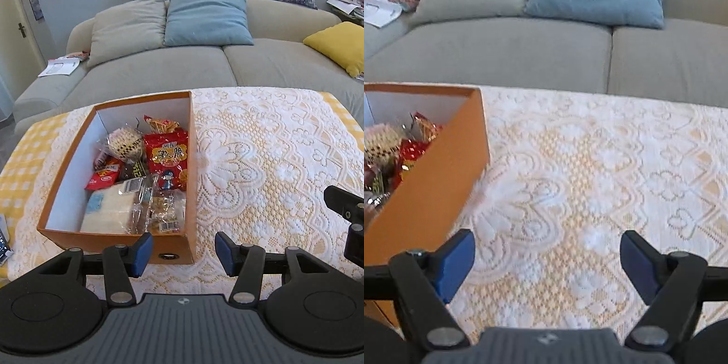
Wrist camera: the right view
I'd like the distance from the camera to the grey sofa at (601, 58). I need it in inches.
32.7 inches
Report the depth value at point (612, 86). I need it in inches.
29.6 inches
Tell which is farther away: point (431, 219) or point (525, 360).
point (431, 219)
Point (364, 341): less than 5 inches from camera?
yes
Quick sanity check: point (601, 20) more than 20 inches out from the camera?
yes
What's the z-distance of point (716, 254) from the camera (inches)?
14.9 inches
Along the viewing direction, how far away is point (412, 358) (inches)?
2.1 inches
